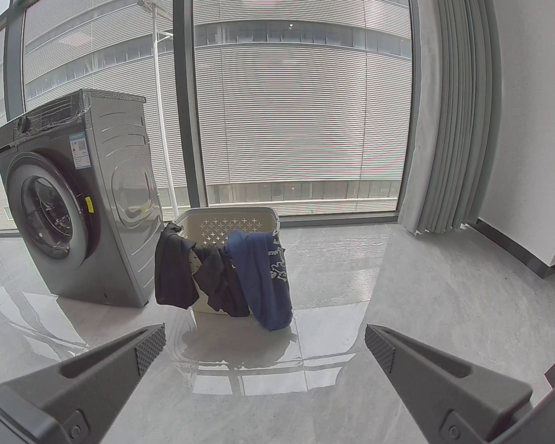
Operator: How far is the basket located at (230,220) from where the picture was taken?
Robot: 87.1 cm
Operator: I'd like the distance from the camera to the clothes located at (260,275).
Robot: 63.1 cm
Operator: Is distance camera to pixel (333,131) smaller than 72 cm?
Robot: no
